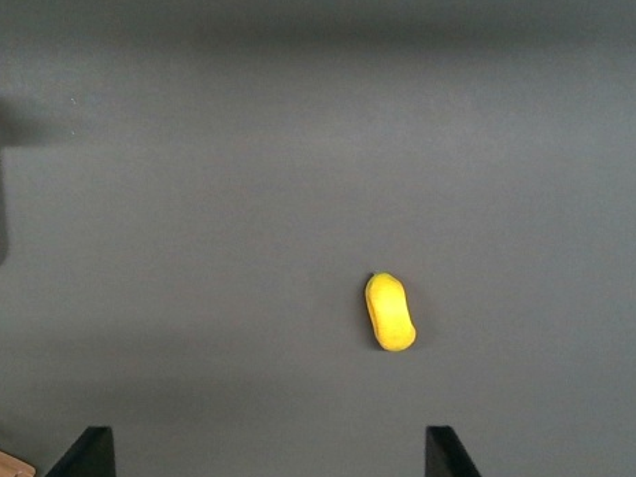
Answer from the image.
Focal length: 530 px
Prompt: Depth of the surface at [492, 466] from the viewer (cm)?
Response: 63.0 centimeters.

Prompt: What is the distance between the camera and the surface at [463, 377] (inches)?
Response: 24.3 inches.

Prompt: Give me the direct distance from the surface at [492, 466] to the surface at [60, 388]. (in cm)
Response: 51.9 centimeters.

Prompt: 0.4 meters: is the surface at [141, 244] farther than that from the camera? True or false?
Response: True.

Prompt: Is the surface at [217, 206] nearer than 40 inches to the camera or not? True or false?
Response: True.

